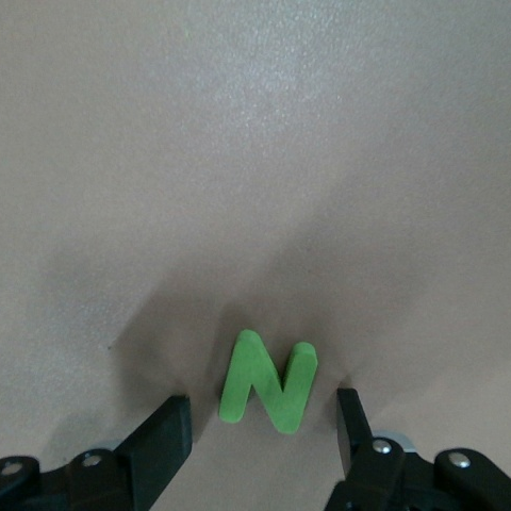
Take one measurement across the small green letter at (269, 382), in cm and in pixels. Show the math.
Physical span ≈ 2.9 cm
Opposite edges: (228, 373), (309, 392)
Apparent span = √((309 - 228)² + (392 - 373)²) = 83 px
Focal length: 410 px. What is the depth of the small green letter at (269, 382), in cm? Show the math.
Depth = focal length · physical span / apparent span = 410 · 2.9 / 83 = 14.3 cm
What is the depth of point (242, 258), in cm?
14.2
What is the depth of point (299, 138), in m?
0.137
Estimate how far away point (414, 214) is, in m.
0.144
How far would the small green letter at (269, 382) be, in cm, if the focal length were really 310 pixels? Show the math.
Depth = focal length · physical span / apparent span = 310 · 2.9 / 83 = 10.8 cm
